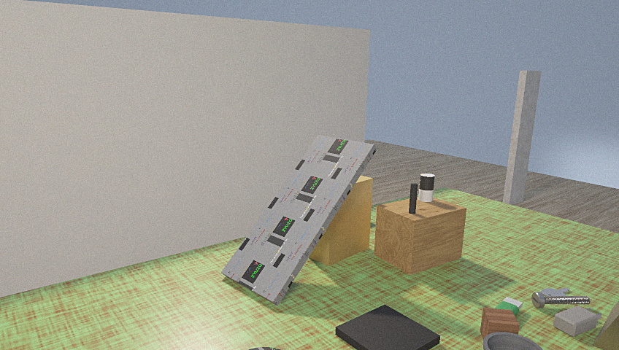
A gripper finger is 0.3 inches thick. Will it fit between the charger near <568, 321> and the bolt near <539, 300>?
yes
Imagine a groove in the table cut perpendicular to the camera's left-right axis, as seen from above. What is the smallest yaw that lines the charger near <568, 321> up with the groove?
~62°
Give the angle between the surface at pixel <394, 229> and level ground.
~90°
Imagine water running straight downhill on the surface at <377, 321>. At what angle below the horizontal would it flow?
~0°
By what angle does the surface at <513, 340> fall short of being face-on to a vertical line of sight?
~82°
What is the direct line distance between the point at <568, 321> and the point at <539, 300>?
~1.9 inches
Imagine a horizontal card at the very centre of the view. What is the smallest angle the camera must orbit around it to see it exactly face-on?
~76°
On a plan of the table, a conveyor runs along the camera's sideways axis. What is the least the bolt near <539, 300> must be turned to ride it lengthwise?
~2°
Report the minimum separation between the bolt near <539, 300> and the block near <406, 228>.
~5.2 inches
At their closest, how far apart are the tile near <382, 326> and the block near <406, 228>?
~4.3 inches
